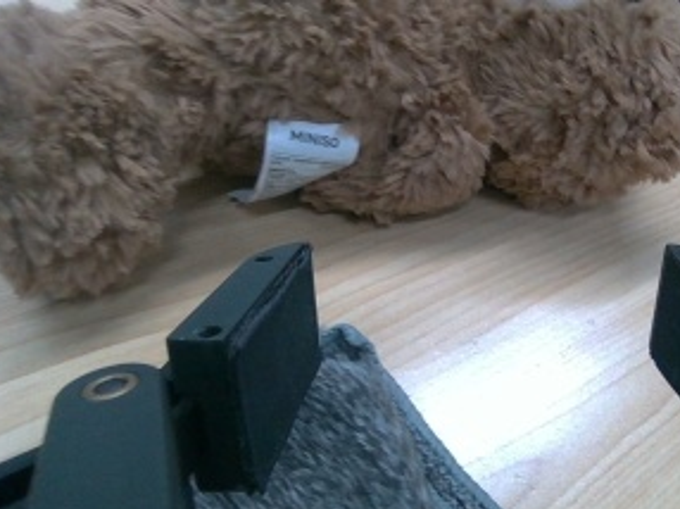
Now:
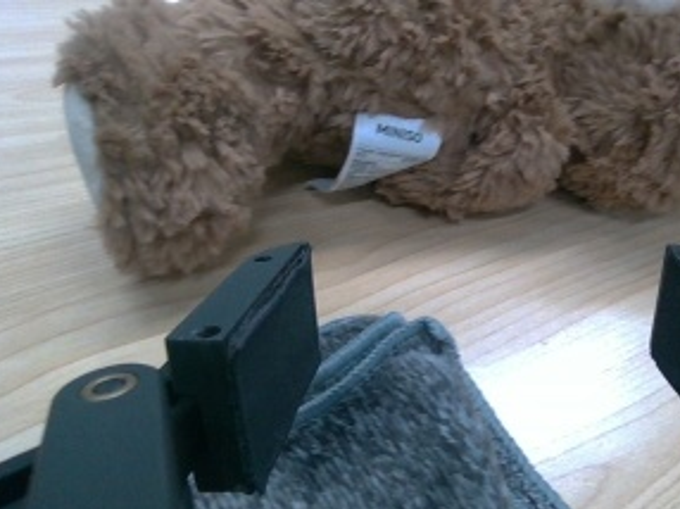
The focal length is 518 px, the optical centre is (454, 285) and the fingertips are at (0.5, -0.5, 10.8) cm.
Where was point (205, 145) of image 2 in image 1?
[103, 160]
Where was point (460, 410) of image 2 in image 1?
[377, 416]
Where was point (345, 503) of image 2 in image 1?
out of view
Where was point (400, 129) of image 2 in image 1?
[315, 135]
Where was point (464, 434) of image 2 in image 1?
[381, 440]
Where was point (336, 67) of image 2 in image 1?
[241, 74]
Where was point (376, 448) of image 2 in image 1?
[295, 461]
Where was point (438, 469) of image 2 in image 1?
[356, 478]
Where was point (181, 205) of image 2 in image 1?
[79, 224]
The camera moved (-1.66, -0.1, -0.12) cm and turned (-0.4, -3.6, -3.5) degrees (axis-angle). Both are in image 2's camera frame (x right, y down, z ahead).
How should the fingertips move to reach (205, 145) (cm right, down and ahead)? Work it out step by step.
Same point in image 1: (103, 160)
Lens distortion: small
Corrected for the turn = (103, 160) rotated by (0.4, 3.6, 3.5) degrees = (156, 142)
Shift in x = 156 - 205 = -49 px
Pixels from centre = 156 - 454 = -298 px
Depth = (focal length · move right - pixels from centre · move ahead) / shift = (518 · (-1.66) - (-298) · (-0.12)) / (-49) = (-859.88 - 35.76) / (-49) = -895.64 / (-49) = 18.3 cm
Right of the camera = (x - centre x) · depth / focal length = (205 - 454) · 18.3 / 518 = -8.8 cm
Down from the camera = (y - centre y) · depth / focal length = (145 - 285) · 18.3 / 518 = -4.9 cm
From the fingertips = (right, down, depth) - fingertips = (-8.8, -4.9, 18.3) - (0.5, -0.5, 10.8) = (-9.3, -4.4, 7.5) cm
Between the fingers? no
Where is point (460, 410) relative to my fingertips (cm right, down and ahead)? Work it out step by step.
Same point in image 1: (377, 416)
Lens distortion: small
Corrected for the turn = (377, 416) rotated by (0.4, 3.6, 3.5) degrees = (402, 407)
Shift in x = 402 - 460 = -58 px
Pixels from centre = 402 - 454 = -52 px
Depth = (focal length · move right - pixels from centre · move ahead) / shift = (518 · (-1.66) - (-52) · (-0.12)) / (-58) = (-859.88 - 6.24) / (-58) = -866.12 / (-58) = 14.9 cm
Right of the camera = (x - centre x) · depth / focal length = (460 - 454) · 14.9 / 518 = 0.2 cm
Down from the camera = (y - centre y) · depth / focal length = (410 - 285) · 14.9 / 518 = 3.6 cm
From the fingertips = (right, down, depth) - fingertips = (0.2, 3.6, 14.9) - (0.5, -0.5, 10.8) = (-0.3, 4.1, 4.1) cm
Between the fingers? no
